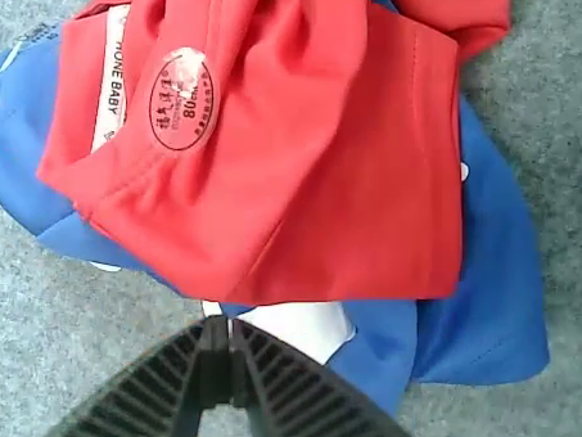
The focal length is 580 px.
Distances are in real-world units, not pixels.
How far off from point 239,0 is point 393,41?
61mm

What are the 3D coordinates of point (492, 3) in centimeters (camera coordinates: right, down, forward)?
(8.2, -8.7, 24.2)

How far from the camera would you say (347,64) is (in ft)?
0.625

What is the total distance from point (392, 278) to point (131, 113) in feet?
0.365

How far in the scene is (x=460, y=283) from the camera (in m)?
0.243

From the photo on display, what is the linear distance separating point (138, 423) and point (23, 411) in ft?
0.836

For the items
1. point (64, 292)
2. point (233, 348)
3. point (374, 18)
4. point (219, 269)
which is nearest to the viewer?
point (233, 348)

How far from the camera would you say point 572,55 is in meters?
0.273

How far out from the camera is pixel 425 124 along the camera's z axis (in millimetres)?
225

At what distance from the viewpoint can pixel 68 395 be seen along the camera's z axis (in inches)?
11.96

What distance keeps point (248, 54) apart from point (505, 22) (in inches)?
4.40

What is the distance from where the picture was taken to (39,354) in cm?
30.7

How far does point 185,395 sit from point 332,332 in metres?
0.147

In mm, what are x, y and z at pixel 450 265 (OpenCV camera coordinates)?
(62, 18, 227)

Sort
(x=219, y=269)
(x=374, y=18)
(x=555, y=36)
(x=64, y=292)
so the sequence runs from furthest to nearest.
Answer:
1. (x=64, y=292)
2. (x=555, y=36)
3. (x=374, y=18)
4. (x=219, y=269)

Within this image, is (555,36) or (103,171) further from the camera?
(555,36)

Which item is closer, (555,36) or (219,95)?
(219,95)

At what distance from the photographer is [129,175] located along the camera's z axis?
0.618ft

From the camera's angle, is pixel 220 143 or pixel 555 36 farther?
pixel 555 36

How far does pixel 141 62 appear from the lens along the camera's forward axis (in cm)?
20.4

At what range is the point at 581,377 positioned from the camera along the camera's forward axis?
0.873 feet

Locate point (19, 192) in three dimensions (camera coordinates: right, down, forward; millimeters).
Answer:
(-112, -11, 235)
